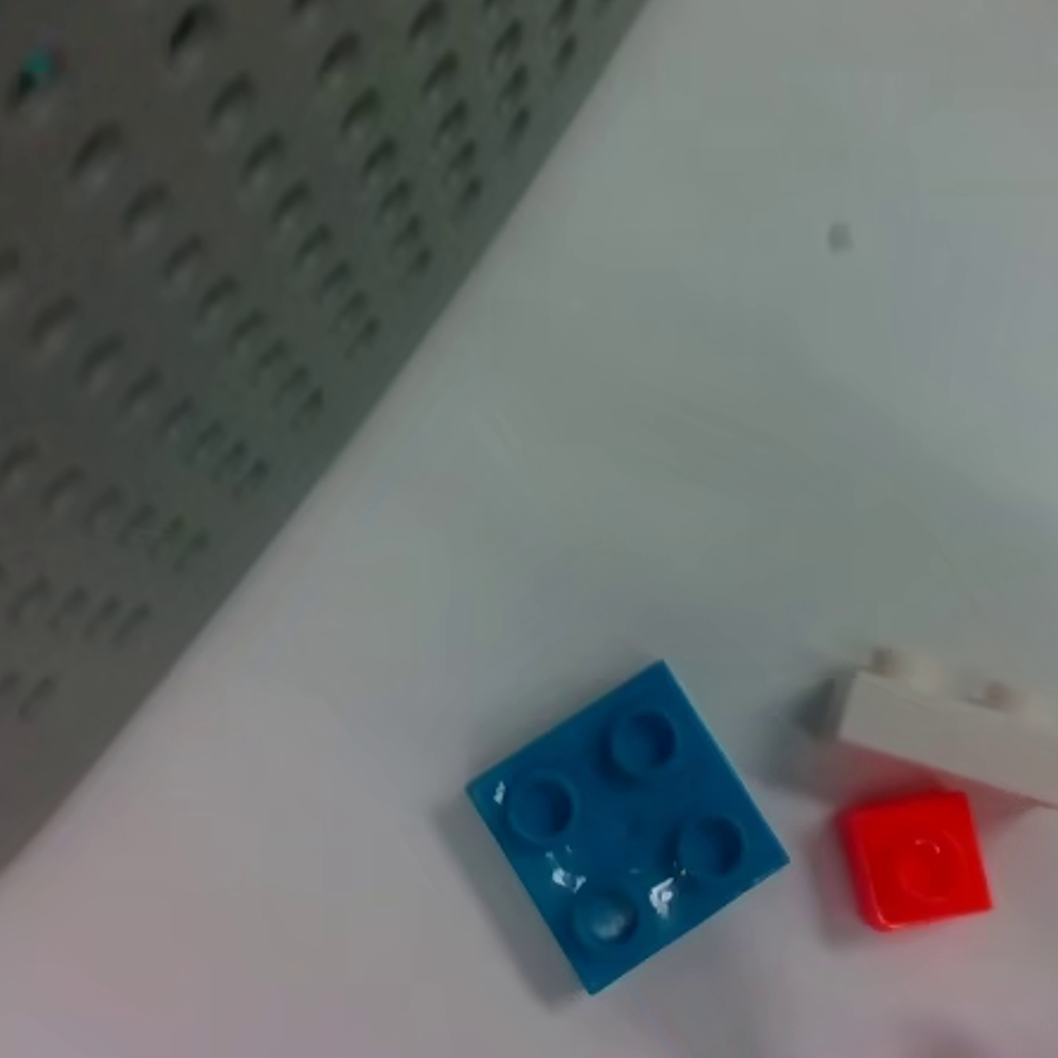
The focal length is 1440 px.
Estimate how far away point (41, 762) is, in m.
0.164
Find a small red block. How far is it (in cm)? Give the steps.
Location: (914, 845)
Edges: (853, 873), (978, 845)
Size in the image = √((978 - 853)² + (873 - 845)²) = 128 px
Physical size ≈ 1.7 cm
Depth = focal length × physical size / size in the image = 1440 × 1.7 / 128 = 19.1 cm
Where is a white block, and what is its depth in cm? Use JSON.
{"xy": [907, 712], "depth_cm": 18.6}
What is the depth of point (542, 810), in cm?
19.0
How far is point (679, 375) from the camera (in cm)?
20.5
